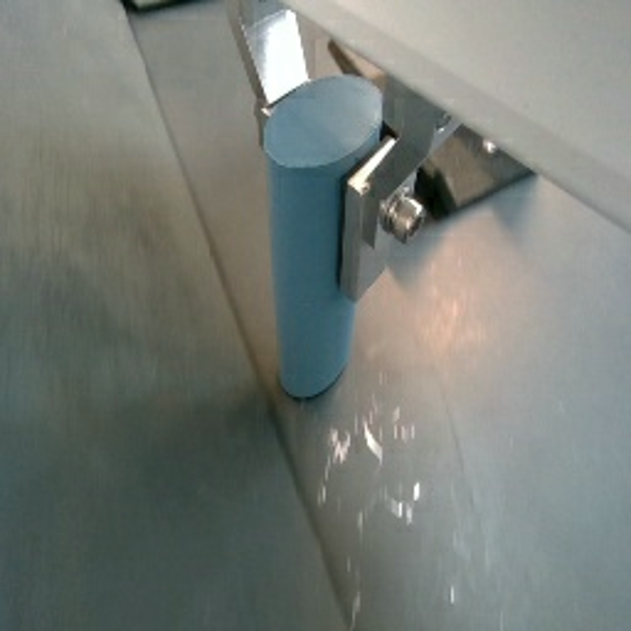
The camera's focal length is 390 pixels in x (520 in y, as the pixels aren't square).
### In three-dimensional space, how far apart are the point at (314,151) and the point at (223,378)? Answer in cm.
Approximately 8.3 cm.

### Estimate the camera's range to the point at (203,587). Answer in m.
Approximately 0.107 m.

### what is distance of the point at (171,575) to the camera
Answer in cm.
Approximately 10.3 cm.

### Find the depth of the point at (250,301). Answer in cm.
Approximately 21.1 cm.

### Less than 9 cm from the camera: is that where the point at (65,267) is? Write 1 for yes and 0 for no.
0

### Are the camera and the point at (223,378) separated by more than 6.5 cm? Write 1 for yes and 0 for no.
1

